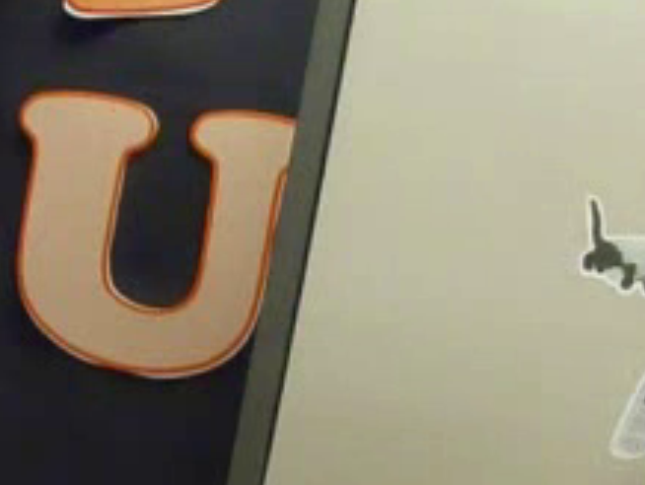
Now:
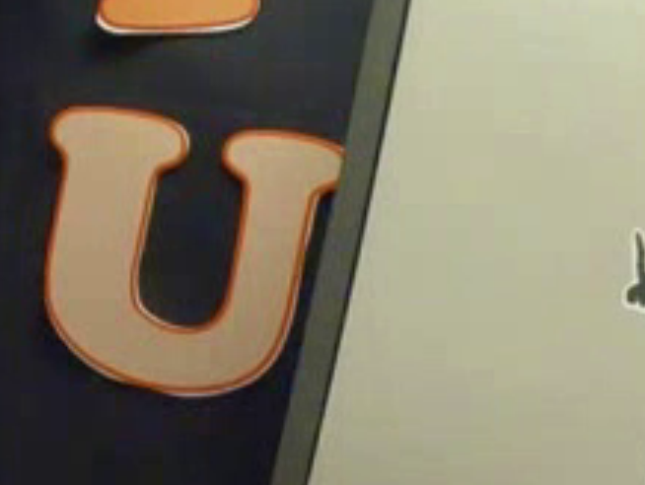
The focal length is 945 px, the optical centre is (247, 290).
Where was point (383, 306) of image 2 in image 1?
[340, 279]
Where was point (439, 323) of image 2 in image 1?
[395, 294]
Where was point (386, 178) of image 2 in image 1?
[339, 151]
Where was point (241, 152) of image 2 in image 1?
[209, 132]
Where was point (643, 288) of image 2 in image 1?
[599, 255]
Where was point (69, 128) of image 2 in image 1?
[38, 113]
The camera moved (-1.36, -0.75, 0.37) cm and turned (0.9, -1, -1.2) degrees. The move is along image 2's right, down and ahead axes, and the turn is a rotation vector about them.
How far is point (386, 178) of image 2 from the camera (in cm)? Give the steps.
Match in image 1: (339, 151)
Lens distortion: too large to triangulate
Depth ≈ 45.6 cm
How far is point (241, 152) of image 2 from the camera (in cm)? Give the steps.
Match in image 1: (209, 132)
Lens distortion: too large to triangulate
Depth ≈ 96.3 cm
